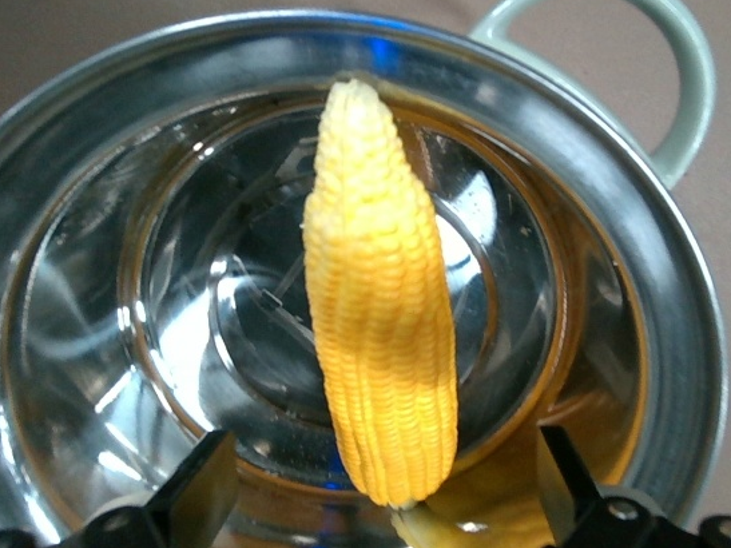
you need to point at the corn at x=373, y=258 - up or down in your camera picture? up
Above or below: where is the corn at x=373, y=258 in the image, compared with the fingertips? above
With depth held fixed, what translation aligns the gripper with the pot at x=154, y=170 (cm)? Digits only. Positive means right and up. (-9.0, +8.4)
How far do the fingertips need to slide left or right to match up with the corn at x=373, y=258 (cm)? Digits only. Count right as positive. -0.4
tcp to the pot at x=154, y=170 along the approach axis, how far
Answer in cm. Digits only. 4.1
